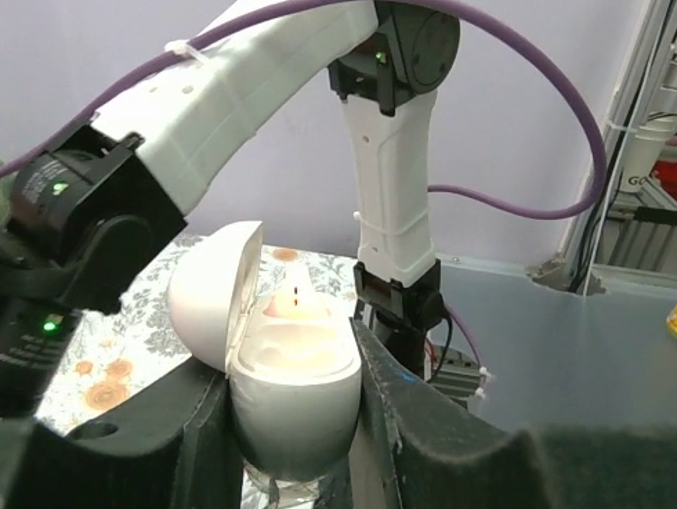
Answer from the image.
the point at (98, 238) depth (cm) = 25.0
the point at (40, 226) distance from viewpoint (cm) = 25.7
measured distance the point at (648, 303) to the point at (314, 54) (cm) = 70.5
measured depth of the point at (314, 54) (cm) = 33.0
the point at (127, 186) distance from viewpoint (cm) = 26.2
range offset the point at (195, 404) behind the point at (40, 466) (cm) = 4.8
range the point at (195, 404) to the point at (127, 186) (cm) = 20.4
